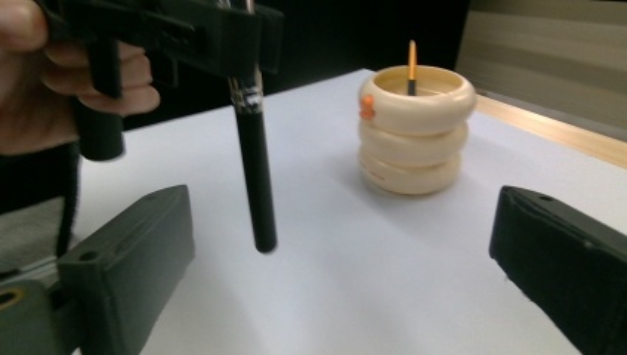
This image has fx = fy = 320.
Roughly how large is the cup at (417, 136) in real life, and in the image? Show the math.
Real size ~ 12.7 cm
Edge pixels: (417, 67), (417, 194)
Apparent size = 194 - 67 = 127 px
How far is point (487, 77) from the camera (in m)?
1.462
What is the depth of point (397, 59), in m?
1.097
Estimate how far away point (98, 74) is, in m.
0.144
